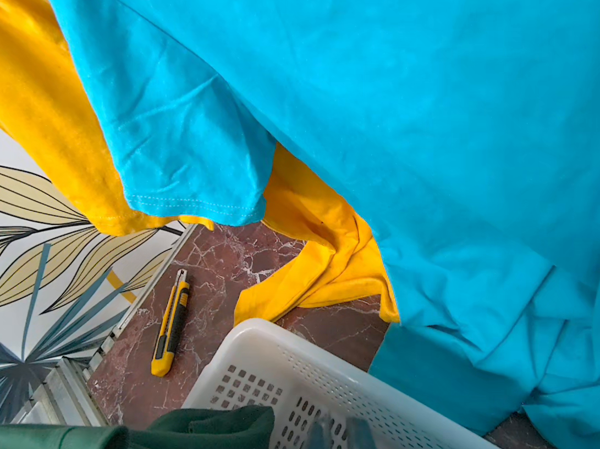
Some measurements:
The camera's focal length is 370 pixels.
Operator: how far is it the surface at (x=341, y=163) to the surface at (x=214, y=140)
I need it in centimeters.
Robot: 8.9 cm.
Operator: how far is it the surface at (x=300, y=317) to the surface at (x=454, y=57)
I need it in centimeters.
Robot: 37.4 cm.
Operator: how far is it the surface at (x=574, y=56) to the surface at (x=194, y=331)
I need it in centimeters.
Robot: 54.6 cm.
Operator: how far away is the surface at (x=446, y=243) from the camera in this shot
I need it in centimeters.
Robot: 33.2 cm.
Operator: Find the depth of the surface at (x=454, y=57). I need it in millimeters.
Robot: 168 mm.
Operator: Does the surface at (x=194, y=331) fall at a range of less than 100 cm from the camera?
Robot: Yes.
